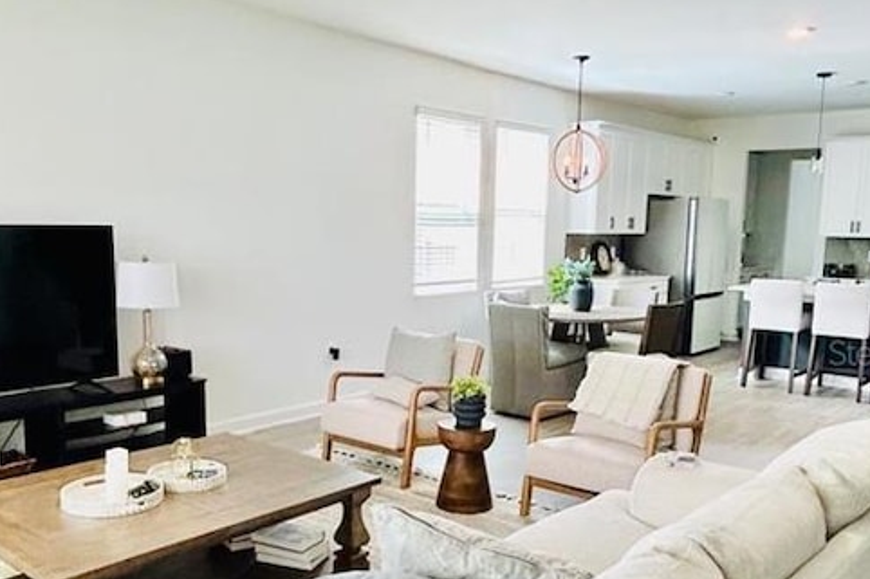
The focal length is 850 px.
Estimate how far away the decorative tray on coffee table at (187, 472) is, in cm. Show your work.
Opposite edges: (147, 475), (227, 469)
True span ~ 28.5 cm
Apparent span = sqrt((227 - 147)**2 + (475 - 469)**2) = 80 px
Depth = focal length * true span / apparent span = 850 * 28.5 / 80 = 302.8 cm
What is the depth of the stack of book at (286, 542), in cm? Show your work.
Opposite edges: (227, 548), (329, 523)
True span ~ 39.6 cm
Apparent span = sqrt((329 - 227)**2 + (548 - 523)**2) = 105 px
Depth = focal length * true span / apparent span = 850 * 39.6 / 105 = 320.6 cm
